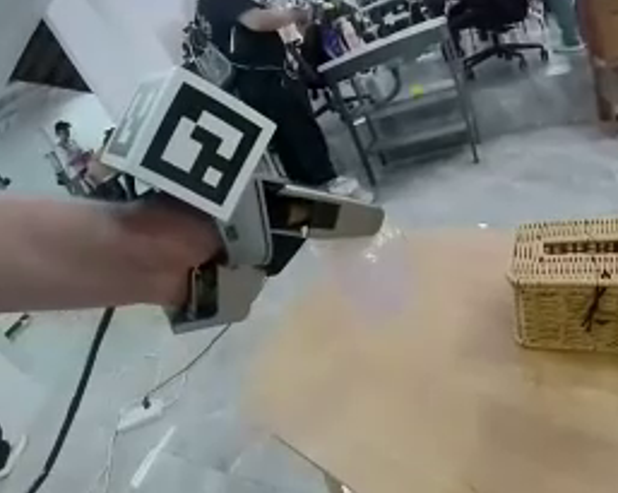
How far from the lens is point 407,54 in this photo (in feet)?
6.813

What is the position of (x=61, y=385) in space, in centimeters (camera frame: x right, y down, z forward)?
(-175.2, 91.5, 207.4)

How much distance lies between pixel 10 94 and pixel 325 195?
243.23 inches

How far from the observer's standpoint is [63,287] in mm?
203

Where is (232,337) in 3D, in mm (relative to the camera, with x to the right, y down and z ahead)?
(-367, 431, 1678)

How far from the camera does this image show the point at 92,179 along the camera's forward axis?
13.096 ft

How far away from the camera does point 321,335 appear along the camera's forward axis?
0.612m

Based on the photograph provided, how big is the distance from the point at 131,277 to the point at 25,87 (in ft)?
20.391

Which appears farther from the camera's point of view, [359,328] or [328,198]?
[359,328]

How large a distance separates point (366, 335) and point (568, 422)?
1.026ft

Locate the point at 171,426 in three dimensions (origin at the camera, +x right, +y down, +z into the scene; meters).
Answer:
(-0.558, 0.724, 1.288)

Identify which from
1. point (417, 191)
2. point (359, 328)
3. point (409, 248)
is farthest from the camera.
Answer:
point (417, 191)

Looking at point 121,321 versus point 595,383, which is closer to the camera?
point 595,383

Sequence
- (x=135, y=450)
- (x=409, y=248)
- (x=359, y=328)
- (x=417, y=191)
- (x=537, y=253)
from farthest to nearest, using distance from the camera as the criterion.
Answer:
(x=417, y=191), (x=135, y=450), (x=409, y=248), (x=359, y=328), (x=537, y=253)

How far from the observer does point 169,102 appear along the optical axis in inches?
7.61

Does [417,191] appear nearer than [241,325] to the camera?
No

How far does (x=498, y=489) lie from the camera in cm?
29.3

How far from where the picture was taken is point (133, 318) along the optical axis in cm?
248.4

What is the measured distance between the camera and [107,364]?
2.029 meters

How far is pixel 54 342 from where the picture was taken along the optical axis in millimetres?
2967

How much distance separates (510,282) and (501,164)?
199.2 centimetres

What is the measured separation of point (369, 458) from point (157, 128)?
1.297 ft

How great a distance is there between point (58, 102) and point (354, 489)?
23.240ft
